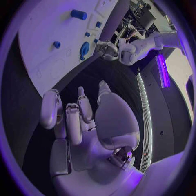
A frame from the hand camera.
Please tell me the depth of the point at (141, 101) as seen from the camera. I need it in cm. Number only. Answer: 138.5
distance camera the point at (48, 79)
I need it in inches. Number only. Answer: 5.6
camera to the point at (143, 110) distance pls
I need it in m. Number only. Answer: 1.202
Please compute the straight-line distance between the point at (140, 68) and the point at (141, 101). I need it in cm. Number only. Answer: 132.5
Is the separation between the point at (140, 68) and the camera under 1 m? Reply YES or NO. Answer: NO
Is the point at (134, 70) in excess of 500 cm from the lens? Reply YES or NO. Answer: NO
